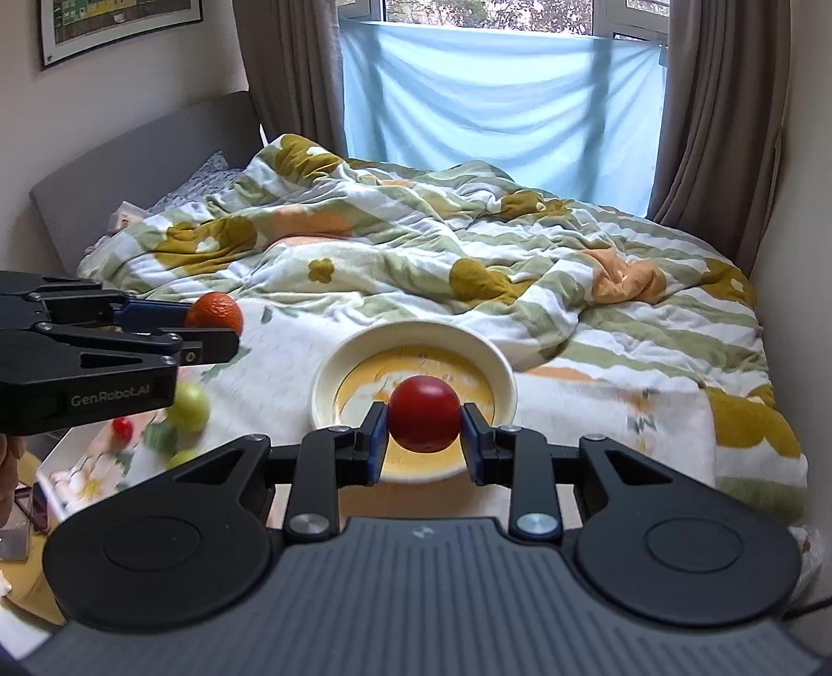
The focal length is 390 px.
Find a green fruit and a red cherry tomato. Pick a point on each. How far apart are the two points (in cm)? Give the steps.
Green fruit: at (189, 412), depth: about 33.4 cm
Red cherry tomato: at (423, 409), depth: about 13.0 cm
Difference across the image: about 24.4 cm
Depth difference = 33.4 - 13.0 = 20.4 cm
Distance = sqrt(difference across the image^2 + depth difference^2) = sqrt(24.4^2 + 20.4^2) = 31.8 cm
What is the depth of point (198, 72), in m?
1.18
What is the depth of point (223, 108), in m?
1.31
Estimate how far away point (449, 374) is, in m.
0.41
